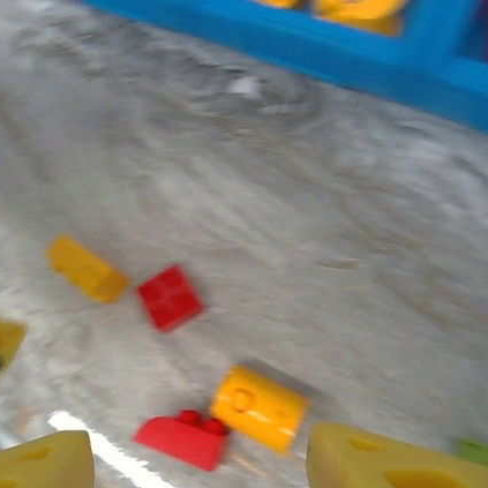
Operator: Please say distance from gripper finger tip until the red lego at <190, 438>. Roughly is fine. Don't use digits.
Robot: Sixteen centimetres
Operator: Please say distance from gripper finger tip until the yellow-orange lego at <253, 404>. Roughly is fine. Don't use digits.
Robot: Fifteen centimetres
Operator: Please say distance from gripper finger tip until the bright blue bin at <432, 68>. Roughly is fine. Don't use digits.
Robot: Twenty-four centimetres
